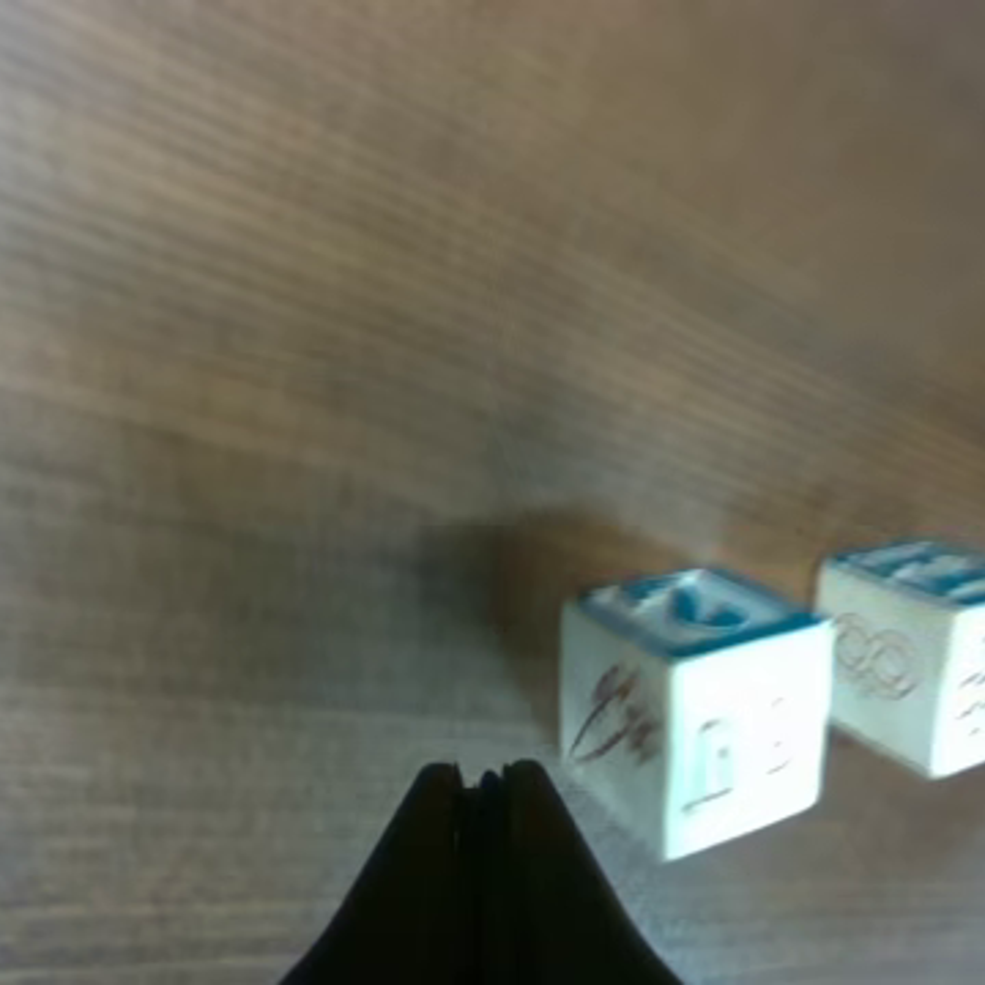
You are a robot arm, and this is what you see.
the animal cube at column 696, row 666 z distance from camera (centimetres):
11.6
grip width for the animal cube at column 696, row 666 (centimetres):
3.9
